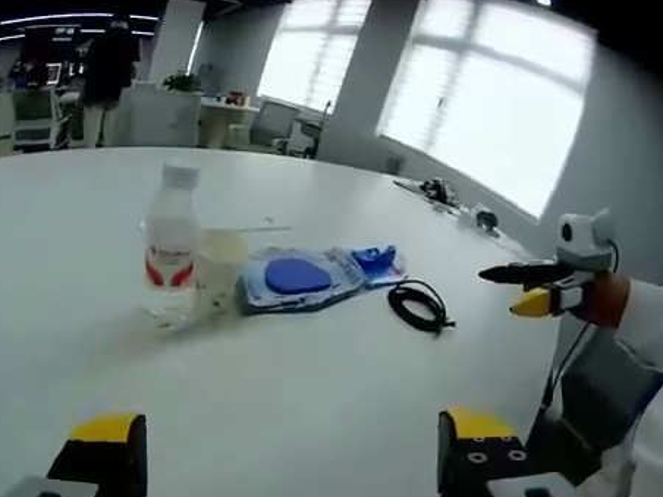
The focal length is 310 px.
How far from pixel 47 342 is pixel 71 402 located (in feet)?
0.264

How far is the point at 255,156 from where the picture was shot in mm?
1100

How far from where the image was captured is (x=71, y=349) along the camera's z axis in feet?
0.689

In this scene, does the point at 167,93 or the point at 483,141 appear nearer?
the point at 167,93

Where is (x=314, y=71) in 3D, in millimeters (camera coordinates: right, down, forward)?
(-145, -2259, 3465)

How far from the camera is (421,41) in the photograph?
242.1 centimetres

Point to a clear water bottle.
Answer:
(170, 248)

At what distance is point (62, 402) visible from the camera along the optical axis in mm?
162

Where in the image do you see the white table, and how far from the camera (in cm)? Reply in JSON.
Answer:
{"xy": [298, 387], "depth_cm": 29.0}

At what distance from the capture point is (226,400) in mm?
244

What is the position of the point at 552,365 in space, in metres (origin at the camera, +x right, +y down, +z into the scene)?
(0.498, 0.234, 0.516)

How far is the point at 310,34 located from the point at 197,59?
347.7 cm

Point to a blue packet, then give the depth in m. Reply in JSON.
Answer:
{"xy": [376, 263], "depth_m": 0.572}

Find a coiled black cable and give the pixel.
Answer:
[418,305]

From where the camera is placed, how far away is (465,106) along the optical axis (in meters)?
2.271

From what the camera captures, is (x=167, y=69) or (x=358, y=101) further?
(x=167, y=69)

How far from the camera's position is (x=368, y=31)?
9.042 ft

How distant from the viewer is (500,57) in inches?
76.63

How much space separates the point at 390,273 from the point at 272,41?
4.776 metres

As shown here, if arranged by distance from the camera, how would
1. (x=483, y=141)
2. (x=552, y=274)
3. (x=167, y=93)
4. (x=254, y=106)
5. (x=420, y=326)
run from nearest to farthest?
(x=552, y=274)
(x=420, y=326)
(x=167, y=93)
(x=483, y=141)
(x=254, y=106)

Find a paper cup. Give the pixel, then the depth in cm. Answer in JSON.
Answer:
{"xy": [219, 267], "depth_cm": 30.0}

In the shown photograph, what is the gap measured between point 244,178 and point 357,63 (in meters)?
2.843
